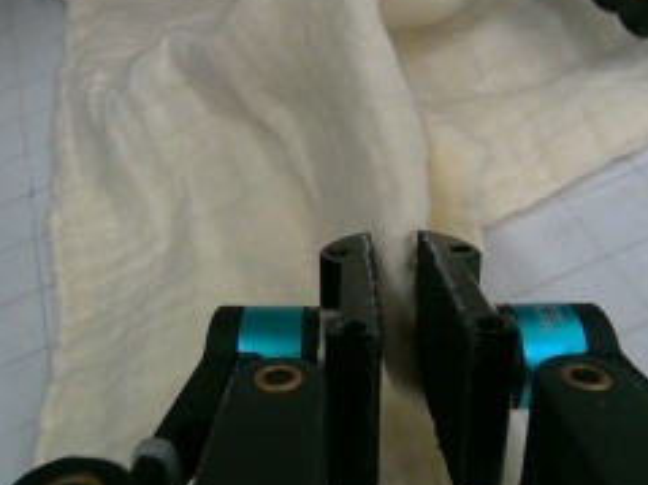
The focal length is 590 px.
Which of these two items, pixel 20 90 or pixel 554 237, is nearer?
pixel 554 237

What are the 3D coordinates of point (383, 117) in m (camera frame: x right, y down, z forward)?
(0.015, -0.030, 0.144)

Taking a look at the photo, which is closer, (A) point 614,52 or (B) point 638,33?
(B) point 638,33

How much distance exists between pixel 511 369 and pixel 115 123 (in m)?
0.165

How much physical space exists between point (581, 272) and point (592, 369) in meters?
0.084

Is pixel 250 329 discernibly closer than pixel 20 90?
Yes

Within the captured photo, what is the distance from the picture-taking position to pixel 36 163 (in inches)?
7.82

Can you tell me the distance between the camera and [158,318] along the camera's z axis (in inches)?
6.17

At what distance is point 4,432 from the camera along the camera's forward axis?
14.5 centimetres

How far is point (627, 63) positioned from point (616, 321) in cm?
9.1

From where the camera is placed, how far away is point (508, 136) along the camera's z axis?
0.570ft

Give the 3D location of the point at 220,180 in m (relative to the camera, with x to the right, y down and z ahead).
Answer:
(-0.031, -0.019, 0.179)

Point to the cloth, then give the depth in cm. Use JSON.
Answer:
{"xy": [397, 209], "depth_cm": 12.9}

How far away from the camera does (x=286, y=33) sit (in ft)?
0.582

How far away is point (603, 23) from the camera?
0.637 ft

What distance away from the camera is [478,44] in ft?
0.650

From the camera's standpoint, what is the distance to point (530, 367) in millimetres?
77

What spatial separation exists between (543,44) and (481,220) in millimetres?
75
